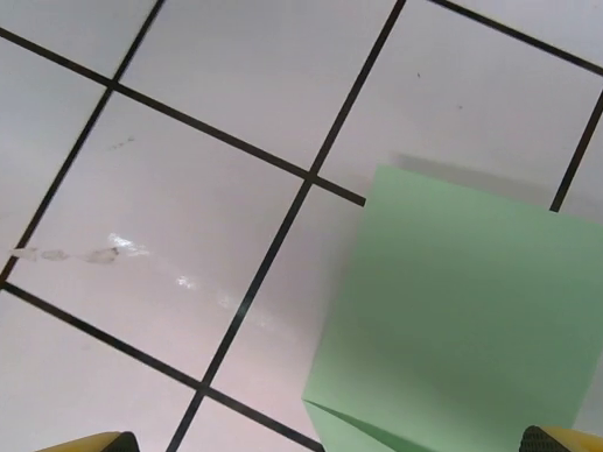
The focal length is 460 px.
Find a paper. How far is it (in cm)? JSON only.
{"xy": [476, 305], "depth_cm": 18.9}
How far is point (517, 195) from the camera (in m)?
0.197
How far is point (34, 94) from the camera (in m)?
0.206
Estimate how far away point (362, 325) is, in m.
0.190
